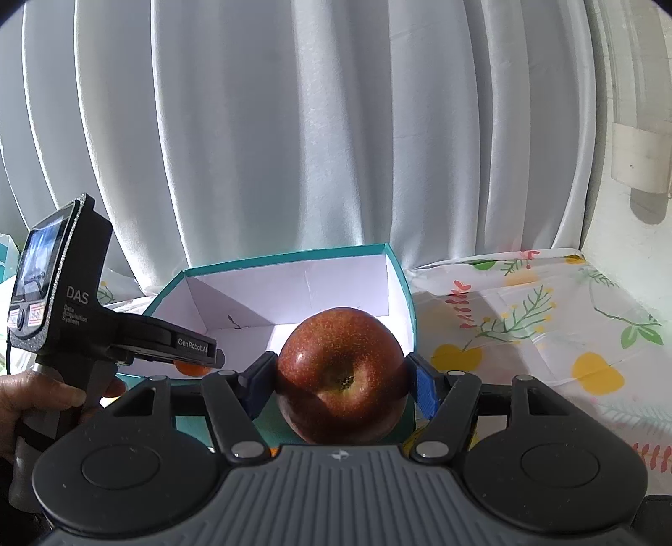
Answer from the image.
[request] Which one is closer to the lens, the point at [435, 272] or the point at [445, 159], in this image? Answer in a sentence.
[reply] Looking at the point at [435, 272] and the point at [445, 159], what sits nearer the lens is the point at [445, 159].
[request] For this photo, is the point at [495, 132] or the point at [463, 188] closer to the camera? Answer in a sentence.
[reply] From the camera's viewpoint, the closer of the point at [495, 132] and the point at [463, 188] is the point at [495, 132].
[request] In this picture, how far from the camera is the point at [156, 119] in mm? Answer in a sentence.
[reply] Looking through the camera, the point at [156, 119] is about 380 millimeters away.
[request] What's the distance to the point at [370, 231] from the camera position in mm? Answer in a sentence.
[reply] The distance from the camera to the point at [370, 231] comes out to 495 millimeters.
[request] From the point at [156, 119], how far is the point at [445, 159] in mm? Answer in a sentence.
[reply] Measured point to point, the point at [156, 119] and the point at [445, 159] are 451 millimeters apart.
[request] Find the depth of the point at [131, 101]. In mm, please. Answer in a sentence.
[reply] The distance from the camera to the point at [131, 101] is 353 millimeters.
